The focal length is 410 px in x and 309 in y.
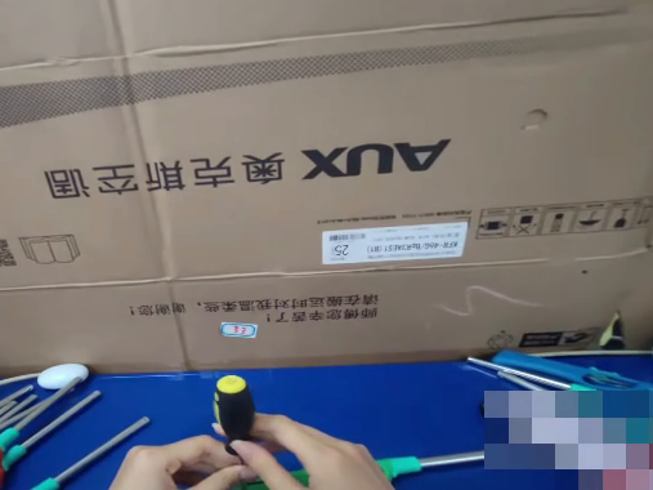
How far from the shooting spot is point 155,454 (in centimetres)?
23.3

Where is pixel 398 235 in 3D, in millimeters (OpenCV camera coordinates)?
(68, -10, 458)

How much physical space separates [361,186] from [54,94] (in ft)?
0.990

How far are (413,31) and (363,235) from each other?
22.1 cm

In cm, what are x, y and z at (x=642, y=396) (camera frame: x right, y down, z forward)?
(32.1, 21.6, 49.8)

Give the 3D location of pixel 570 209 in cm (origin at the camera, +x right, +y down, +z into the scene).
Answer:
(22.9, -4.0, 48.7)

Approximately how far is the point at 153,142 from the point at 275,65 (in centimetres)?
13.4

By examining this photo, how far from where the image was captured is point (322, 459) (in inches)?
8.96

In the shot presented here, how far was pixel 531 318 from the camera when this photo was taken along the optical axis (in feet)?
1.802

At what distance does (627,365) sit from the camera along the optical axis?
58.4 centimetres

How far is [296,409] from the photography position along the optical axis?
54.9cm

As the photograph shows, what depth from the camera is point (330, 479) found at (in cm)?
22.2

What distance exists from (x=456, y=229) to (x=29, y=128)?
43.5cm

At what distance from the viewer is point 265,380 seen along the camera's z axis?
1.716 feet

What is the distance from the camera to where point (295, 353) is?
0.504 metres

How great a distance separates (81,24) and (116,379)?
0.474 metres

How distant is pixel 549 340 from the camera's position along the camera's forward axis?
57.3 centimetres

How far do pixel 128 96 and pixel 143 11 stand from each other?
0.080m
